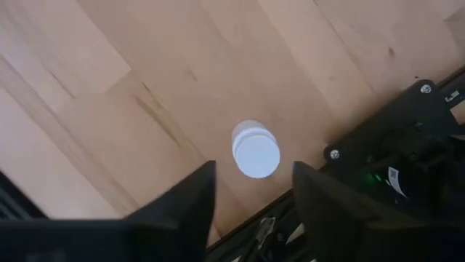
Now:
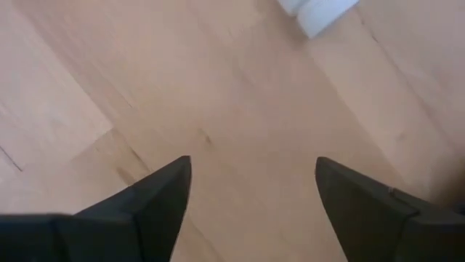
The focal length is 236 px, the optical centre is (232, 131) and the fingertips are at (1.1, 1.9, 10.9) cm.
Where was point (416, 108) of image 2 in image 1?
[344, 56]
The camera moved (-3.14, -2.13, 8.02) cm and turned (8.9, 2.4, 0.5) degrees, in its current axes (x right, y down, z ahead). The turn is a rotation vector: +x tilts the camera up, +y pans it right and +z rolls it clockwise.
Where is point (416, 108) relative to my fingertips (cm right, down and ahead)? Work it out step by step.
In image 1: (344, 56)
Lens distortion: small
With the camera's turn undone = (344, 56) rotated by (-8.9, -2.4, -0.5) degrees = (328, 95)
Disparity in x = 328 - 416 = -88 px
Pixels from centre = 328 - 232 = 96 px
Depth = (focal length * move right - pixels from centre * move ahead) / disparity = (236 * (-3.14) - 96 * 8.02) / (-88) = (-741.04 - 769.92) / (-88) = -1510.96 / (-88) = 17.2 cm
Right of the camera: about 13.6 cm
Down from the camera: about -1.6 cm
Offset = (right, down, depth) - fingertips = (13.6, -1.6, 17.2) - (1.1, 1.9, 10.9) = (12.5, -3.5, 6.3) cm
Would closing now pinch that exact spot? no
